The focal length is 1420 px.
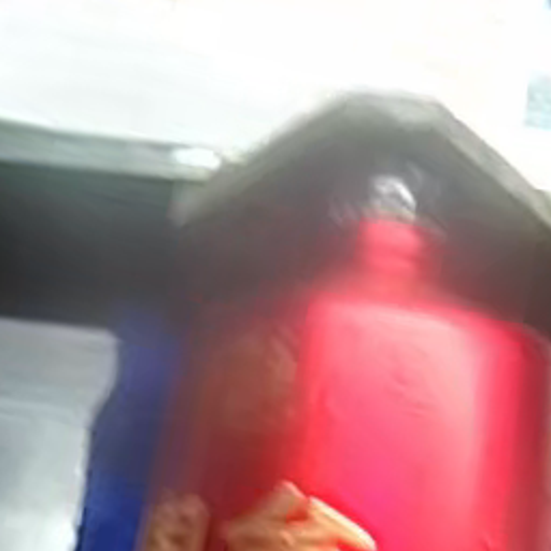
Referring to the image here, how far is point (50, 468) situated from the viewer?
391 millimetres

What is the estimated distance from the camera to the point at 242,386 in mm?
257

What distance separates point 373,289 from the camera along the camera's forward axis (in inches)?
11.61

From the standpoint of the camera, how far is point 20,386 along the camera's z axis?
1.343 feet

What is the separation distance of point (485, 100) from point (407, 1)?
0.142ft

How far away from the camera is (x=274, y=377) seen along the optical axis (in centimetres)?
25.5

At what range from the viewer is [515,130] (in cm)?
40.2

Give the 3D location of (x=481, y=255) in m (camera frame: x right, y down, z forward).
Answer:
(0.045, -0.004, 0.314)

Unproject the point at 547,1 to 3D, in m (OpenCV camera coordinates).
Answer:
(0.082, -0.083, 0.435)

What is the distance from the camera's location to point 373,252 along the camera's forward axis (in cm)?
29.8

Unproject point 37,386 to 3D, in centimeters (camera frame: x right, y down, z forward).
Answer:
(-6.9, 3.2, 40.8)

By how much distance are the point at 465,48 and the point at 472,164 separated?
0.119 meters

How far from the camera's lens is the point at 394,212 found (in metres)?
0.302

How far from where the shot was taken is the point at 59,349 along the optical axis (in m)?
0.415
